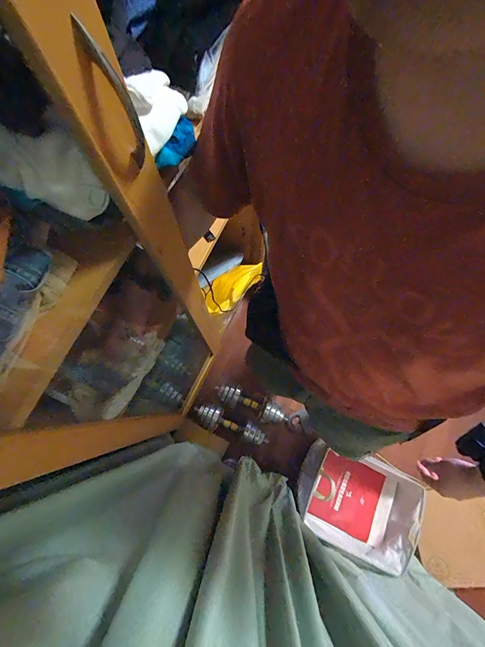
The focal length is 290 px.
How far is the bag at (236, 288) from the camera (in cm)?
106.0
